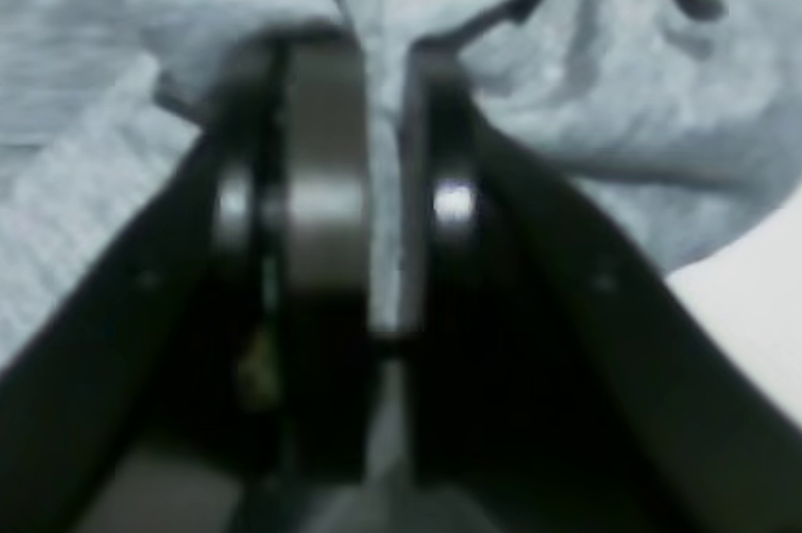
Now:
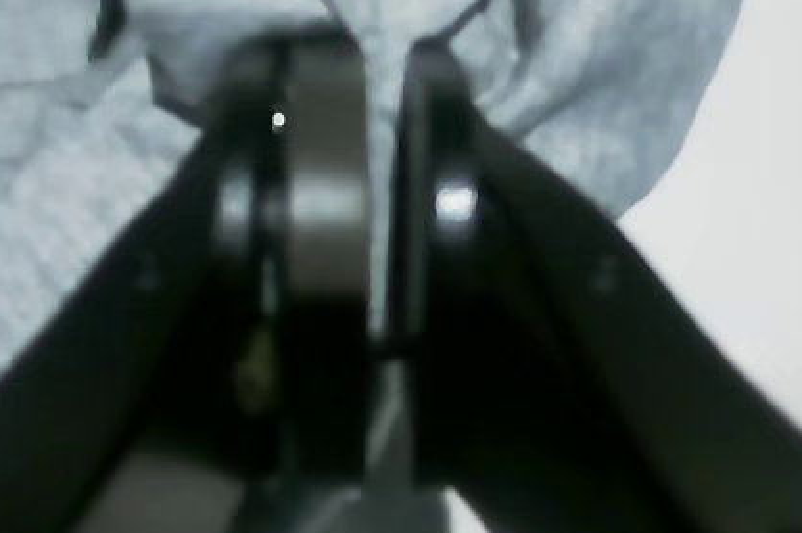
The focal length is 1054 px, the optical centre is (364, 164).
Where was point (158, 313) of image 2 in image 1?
on the gripper
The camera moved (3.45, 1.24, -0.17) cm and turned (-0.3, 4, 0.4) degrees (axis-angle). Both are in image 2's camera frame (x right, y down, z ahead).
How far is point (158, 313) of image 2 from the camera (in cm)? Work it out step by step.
Match in image 1: it moves with the camera, so can't triangulate
Depth by eye ≈ 8.1 cm
